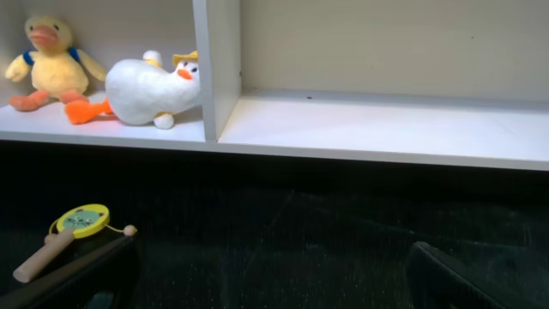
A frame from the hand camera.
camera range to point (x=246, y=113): 0.384 metres
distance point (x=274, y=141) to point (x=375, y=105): 0.198 metres
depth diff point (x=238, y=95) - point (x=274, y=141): 0.120 metres
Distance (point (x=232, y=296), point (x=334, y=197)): 0.186 metres
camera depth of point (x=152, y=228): 0.320 metres
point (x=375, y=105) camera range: 0.426 metres
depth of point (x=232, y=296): 0.252 metres
